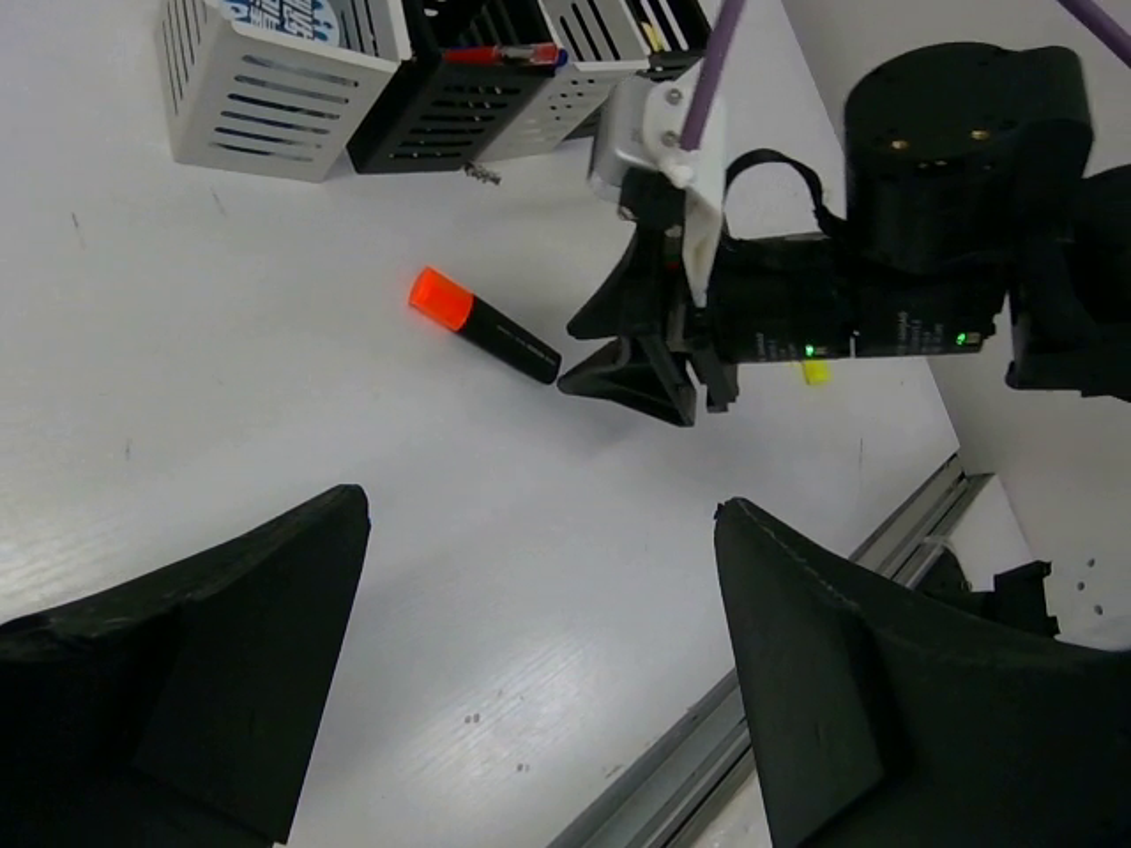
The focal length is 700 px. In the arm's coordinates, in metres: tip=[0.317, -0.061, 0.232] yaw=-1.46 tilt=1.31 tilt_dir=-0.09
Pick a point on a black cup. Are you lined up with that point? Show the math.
Black cup: pixel (469, 80)
Spot straight below the gripper: (263, 599)
Error right in the picture ≈ 0.035 m
Error up in the picture ≈ 0.250 m
Picture right, in the arm's axes = (cos(yaw), sin(yaw)) = (cos(-1.46), sin(-1.46)) = (0.111, -0.994)
Picture up, in the arm's axes = (-sin(yaw), cos(yaw)) = (0.994, 0.111)
Move = error right * picture right + error up * picture up = 0.035 * (0.111, -0.994) + 0.250 * (0.994, 0.111) = (0.252, -0.007) m
Target = tip + move = (0.317, -0.061) + (0.252, -0.007) = (0.569, -0.068) m
Length of the move = sqrt(0.252^2 + (-0.007)^2) = 0.252 m
Lined up (within 0.02 m)? 0.252 >= 0.02, so no
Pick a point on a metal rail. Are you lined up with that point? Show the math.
Metal rail: pixel (711, 749)
Spot straight below the gripper: (263, 599)
Error right in the picture ≈ 0.303 m
Error up in the picture ≈ -0.076 m
Picture right, in the arm's axes = (cos(yaw), sin(yaw)) = (cos(-1.46), sin(-1.46)) = (0.111, -0.994)
Picture up, in the arm's axes = (-sin(yaw), cos(yaw)) = (0.994, 0.111)
Move = error right * picture right + error up * picture up = 0.303 * (0.111, -0.994) + (-0.076) * (0.994, 0.111) = (-0.042, -0.310) m
Target = tip + move = (0.317, -0.061) + (-0.042, -0.310) = (0.275, -0.371) m
Length of the move = sqrt((-0.042)^2 + (-0.310)^2) = 0.313 m
Lined up (within 0.02 m)? 0.313 >= 0.02, so no
